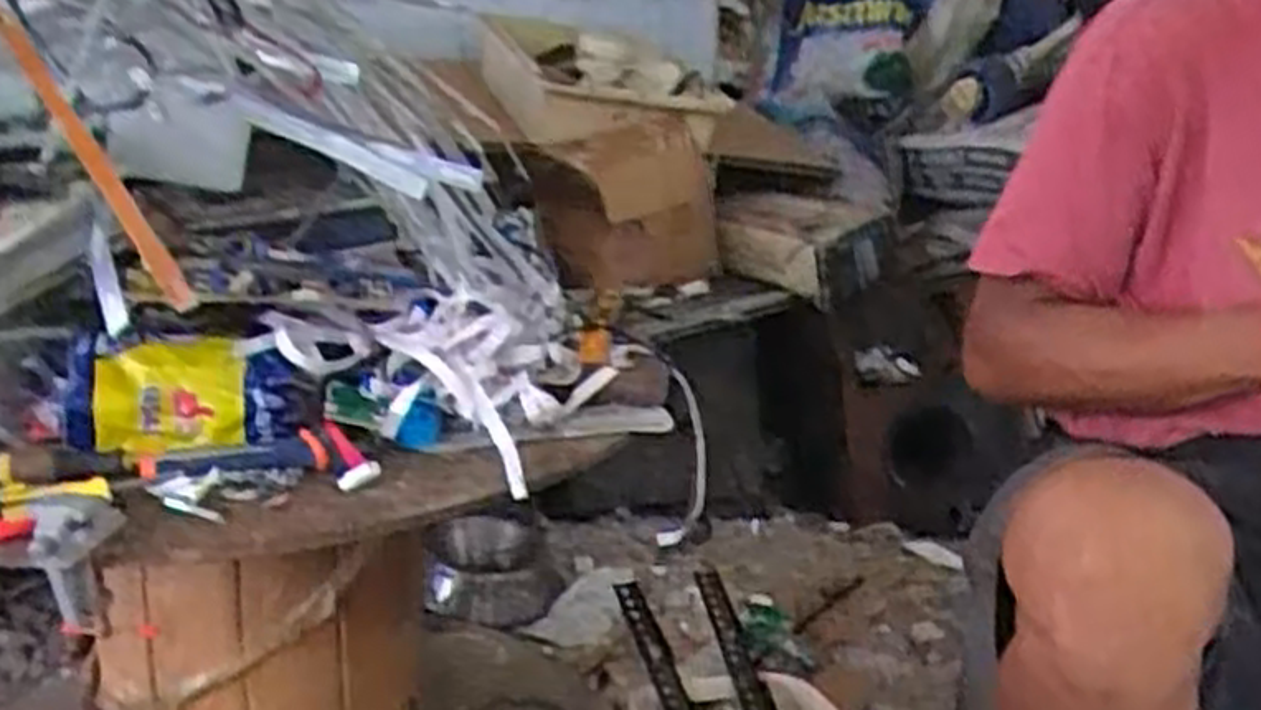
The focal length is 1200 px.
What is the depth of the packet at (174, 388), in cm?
85.4
